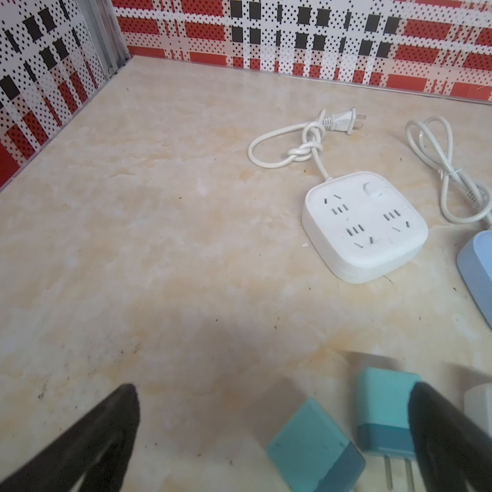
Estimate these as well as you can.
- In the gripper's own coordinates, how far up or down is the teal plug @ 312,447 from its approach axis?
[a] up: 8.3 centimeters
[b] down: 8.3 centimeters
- b
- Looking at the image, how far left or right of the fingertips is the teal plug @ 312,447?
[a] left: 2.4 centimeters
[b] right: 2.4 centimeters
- b
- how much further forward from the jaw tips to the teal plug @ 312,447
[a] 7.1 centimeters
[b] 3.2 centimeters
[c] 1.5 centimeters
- b
